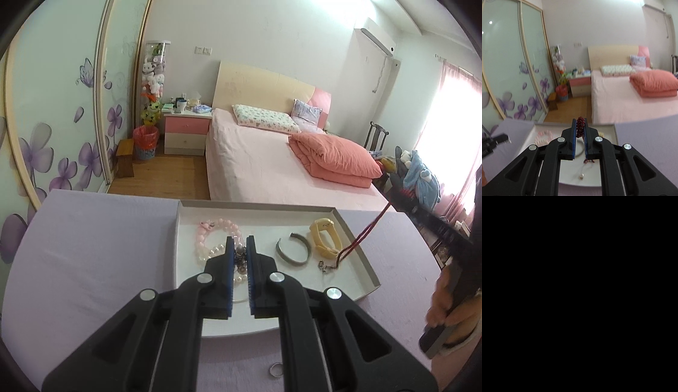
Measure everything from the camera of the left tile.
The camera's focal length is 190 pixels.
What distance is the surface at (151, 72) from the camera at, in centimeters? About 132.1 cm from the camera.
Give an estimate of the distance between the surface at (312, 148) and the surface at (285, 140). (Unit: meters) I'd say 0.414 m.
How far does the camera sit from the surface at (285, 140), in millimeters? The depth is 1621 mm.
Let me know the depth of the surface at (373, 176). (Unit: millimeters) Roughly 1233 mm from the viewpoint.
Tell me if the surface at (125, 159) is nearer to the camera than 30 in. nope
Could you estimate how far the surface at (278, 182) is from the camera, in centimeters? 105.0 cm or so.
